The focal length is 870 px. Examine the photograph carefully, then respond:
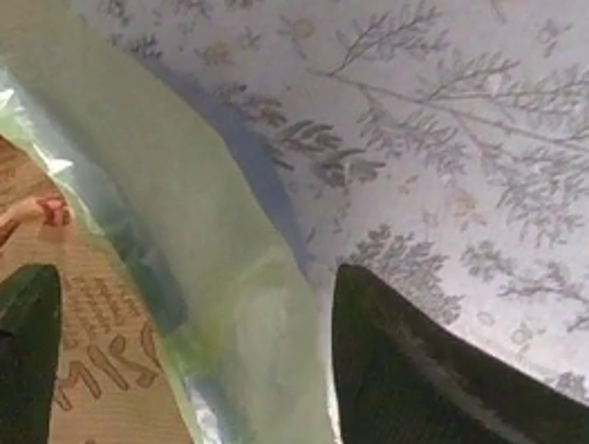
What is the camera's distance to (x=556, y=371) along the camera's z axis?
423mm

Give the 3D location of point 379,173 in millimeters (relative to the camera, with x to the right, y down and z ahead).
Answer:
(38, -23, 411)

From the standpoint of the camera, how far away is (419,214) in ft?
1.360

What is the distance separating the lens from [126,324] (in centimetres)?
19.1

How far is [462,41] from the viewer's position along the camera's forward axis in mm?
394

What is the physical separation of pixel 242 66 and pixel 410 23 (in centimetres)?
7.9

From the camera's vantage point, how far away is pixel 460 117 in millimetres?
402

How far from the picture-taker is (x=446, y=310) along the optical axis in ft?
1.386

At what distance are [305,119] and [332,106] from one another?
0.54 inches

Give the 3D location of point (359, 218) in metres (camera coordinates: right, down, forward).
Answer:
(0.029, -0.002, 0.416)

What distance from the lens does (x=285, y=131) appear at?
16.10 inches

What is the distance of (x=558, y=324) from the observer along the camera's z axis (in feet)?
1.372

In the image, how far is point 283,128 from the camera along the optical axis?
0.409m

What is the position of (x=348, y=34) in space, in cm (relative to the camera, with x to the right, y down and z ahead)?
(2.4, -8.6, 39.8)
